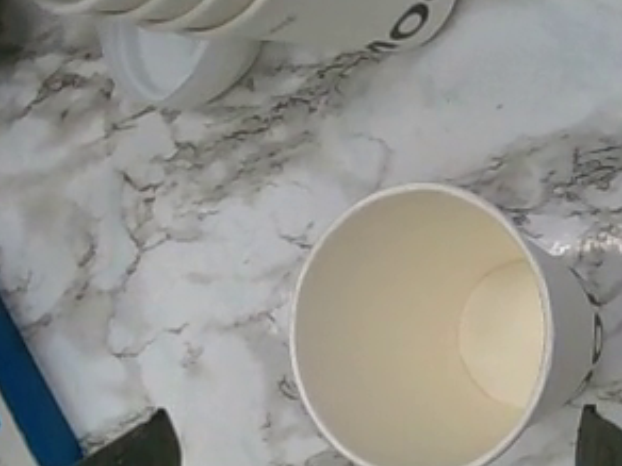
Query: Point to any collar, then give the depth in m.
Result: I can't find the collar in this picture.
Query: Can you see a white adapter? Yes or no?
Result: no
